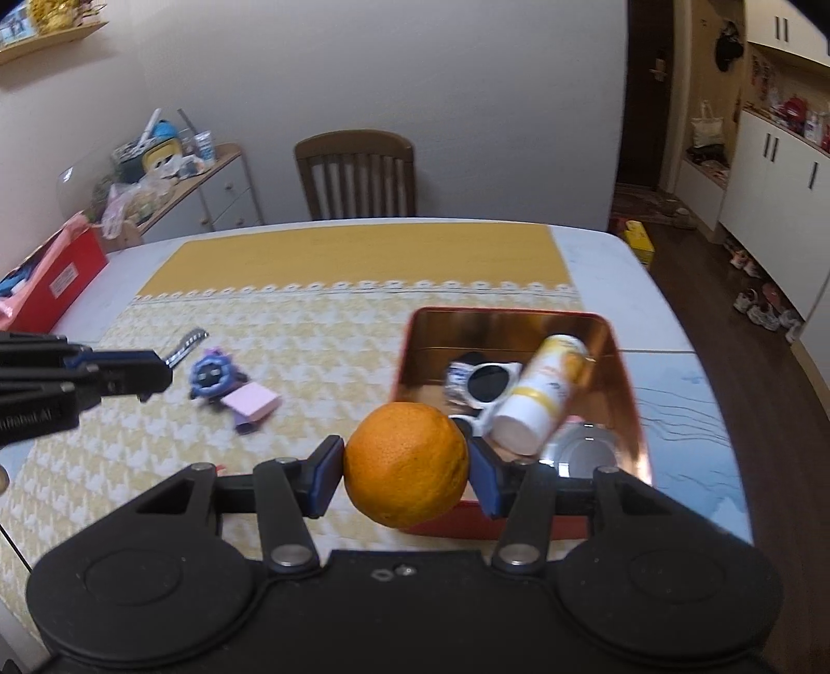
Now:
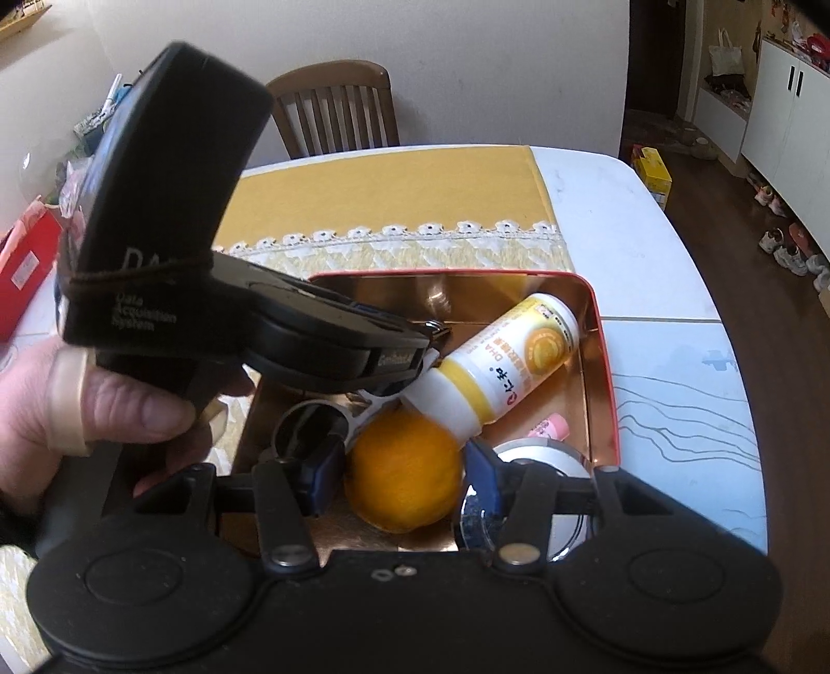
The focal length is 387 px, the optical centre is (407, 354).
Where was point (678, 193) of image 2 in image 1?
[660, 262]
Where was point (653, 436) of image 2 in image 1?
[652, 424]
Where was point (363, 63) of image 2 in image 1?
[391, 135]
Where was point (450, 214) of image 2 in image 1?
[492, 275]
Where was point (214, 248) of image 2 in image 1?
[295, 284]
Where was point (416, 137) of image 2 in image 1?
[432, 210]
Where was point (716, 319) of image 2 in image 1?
[691, 351]
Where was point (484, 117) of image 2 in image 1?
[491, 193]
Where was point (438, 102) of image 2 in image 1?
[451, 177]
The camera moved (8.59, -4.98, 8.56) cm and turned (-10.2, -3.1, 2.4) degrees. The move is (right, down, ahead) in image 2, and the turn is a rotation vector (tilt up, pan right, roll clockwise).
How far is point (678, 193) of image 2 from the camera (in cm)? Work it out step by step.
In image 1: (660, 262)
Lens distortion: too large to triangulate
Depth by eye ≈ 145.6 cm
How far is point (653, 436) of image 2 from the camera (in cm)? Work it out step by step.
In image 1: (652, 424)
Lens distortion: too large to triangulate
Depth by eye ≈ 20.4 cm
